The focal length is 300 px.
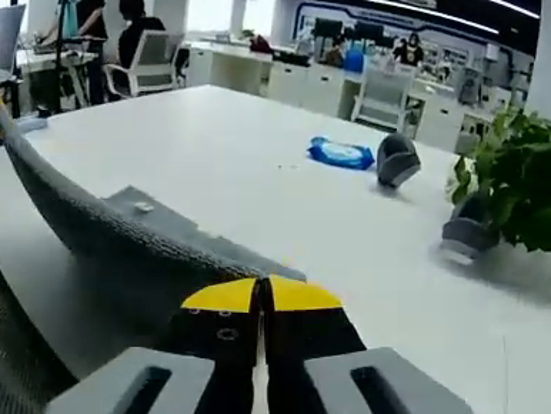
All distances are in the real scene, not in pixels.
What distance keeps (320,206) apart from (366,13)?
20.709 feet

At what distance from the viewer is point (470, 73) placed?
274.0 centimetres

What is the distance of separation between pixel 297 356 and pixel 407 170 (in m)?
0.640

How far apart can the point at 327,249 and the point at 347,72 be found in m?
3.258

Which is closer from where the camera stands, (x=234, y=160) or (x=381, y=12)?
(x=234, y=160)

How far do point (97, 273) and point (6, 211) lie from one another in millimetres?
229

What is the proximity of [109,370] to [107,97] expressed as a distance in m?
2.719

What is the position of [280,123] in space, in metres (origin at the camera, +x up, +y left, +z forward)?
(0.282, -0.019, 0.996)

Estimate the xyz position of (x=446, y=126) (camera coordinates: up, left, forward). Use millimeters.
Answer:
(669, -1615, 2435)

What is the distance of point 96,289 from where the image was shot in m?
0.314

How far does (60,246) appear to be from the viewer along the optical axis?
348 mm

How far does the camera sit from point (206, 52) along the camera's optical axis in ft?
10.650

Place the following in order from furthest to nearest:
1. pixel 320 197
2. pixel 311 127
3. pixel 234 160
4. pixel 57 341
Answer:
pixel 311 127 → pixel 234 160 → pixel 320 197 → pixel 57 341

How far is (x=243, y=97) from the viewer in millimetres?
1232

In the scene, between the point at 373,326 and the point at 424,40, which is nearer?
the point at 373,326

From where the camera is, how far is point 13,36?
1.854 feet

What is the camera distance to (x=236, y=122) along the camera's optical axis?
93.4 cm

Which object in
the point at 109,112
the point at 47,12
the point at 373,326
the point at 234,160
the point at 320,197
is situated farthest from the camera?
the point at 47,12

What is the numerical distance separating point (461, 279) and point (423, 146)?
74.3 centimetres

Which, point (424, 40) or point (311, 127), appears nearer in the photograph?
point (311, 127)

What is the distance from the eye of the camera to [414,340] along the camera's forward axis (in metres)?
0.330

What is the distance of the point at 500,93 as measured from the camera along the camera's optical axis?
2713 mm

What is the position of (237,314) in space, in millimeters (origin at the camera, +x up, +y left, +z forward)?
(-33, 11, 86)
